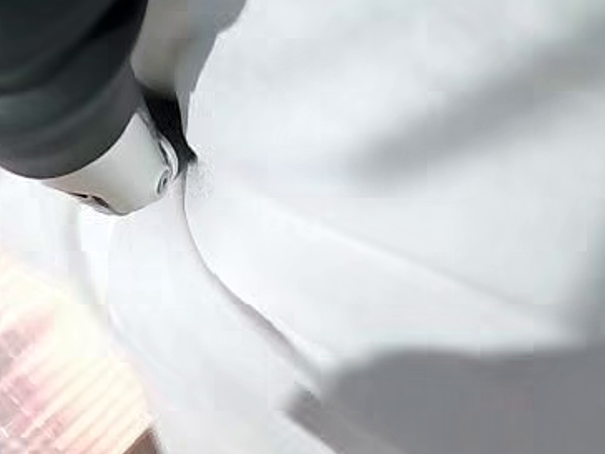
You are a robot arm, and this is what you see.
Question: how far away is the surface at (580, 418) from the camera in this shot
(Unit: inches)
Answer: 4.5 in

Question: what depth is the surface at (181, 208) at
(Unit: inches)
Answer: 4.3 in

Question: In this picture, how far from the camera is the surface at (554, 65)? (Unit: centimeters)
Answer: 9.3 cm

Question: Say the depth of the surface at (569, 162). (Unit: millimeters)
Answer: 97 mm

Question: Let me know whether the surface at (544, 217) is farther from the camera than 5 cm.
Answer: yes

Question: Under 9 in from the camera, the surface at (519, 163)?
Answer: yes

